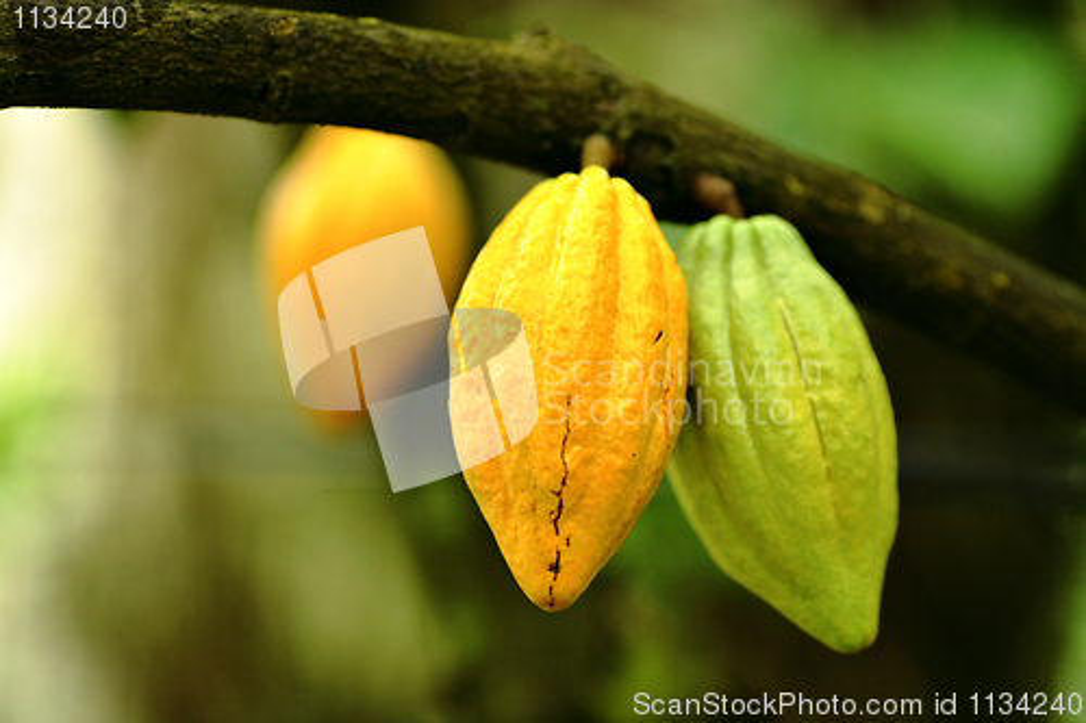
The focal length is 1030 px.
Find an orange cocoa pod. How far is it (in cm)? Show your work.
Pixel: (583, 376)
Opposite edges: (565, 606), (596, 168)
Span in the image = sqrt((596 - 565)^2 + (606 - 168)^2) = 439 px
Real span: about 15.7 cm
Distance from the camera = focal length * real span / span in the image = 1030 * 15.7 / 439 = 36.8 cm
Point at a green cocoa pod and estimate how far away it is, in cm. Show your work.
Pixel: (787, 428)
Opposite edges: (735, 220), (839, 650)
Span in the image = sqrt((839 - 735)^2 + (650 - 220)^2) = 442 px
Real span: about 17.9 cm
Distance from the camera = focal length * real span / span in the image = 1030 * 17.9 / 442 = 41.7 cm
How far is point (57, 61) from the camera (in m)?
0.367
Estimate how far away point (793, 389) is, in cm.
41.1
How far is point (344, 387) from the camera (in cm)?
61.0
